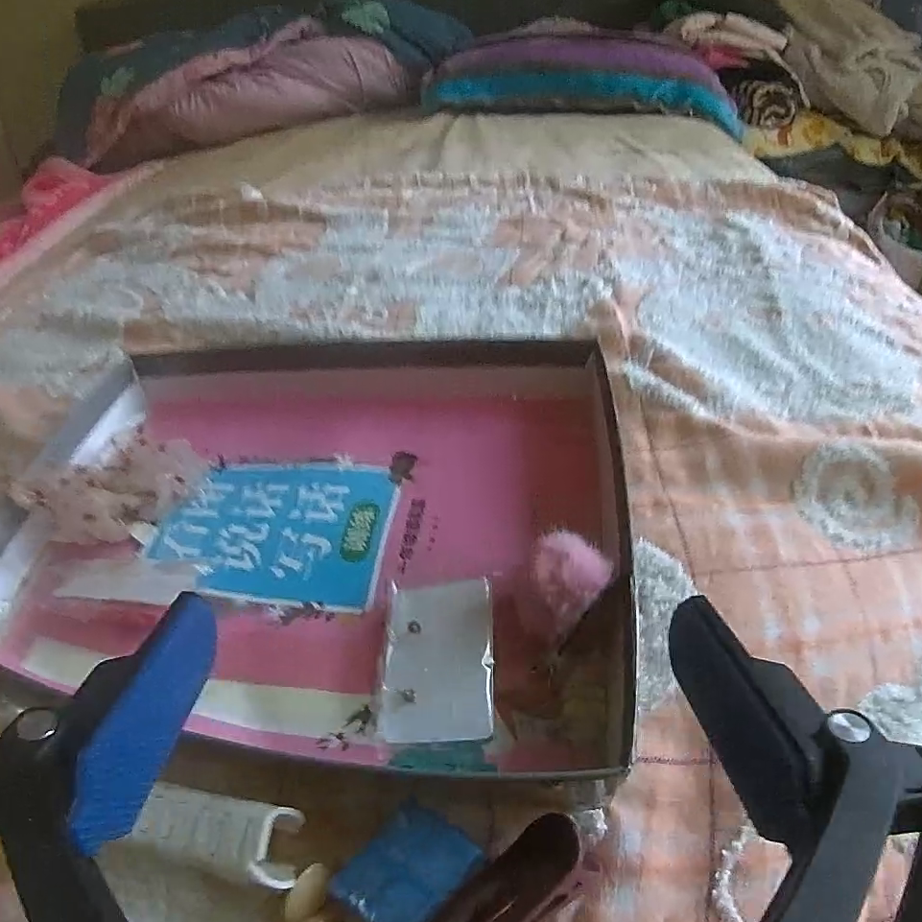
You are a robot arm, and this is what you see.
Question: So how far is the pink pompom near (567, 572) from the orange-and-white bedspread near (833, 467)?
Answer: 166 mm

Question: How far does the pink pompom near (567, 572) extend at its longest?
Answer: 36 mm

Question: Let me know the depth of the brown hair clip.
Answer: 137 mm

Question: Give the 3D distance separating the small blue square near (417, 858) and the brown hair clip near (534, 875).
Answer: 35 mm

